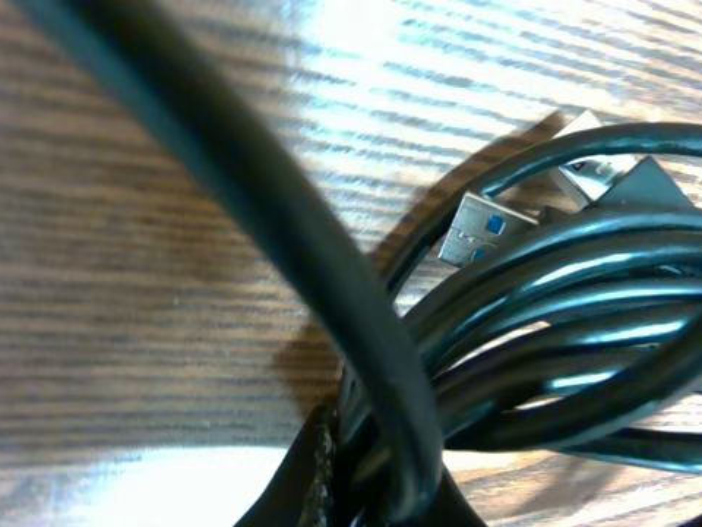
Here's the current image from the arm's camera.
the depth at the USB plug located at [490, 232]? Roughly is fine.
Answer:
About 0.08 meters
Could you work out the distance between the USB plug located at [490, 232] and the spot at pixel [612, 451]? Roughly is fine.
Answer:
About 0.04 meters
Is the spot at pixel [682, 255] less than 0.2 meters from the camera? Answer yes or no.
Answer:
Yes
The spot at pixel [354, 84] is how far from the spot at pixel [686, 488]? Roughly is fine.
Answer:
About 0.15 meters
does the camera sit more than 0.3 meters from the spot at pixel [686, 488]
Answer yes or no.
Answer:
No
